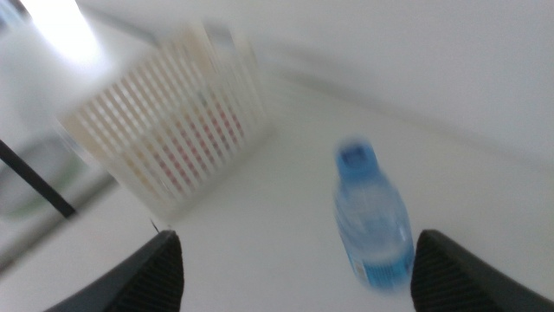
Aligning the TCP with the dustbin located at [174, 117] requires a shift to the left.
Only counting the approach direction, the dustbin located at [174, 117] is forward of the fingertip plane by 0.381 metres.
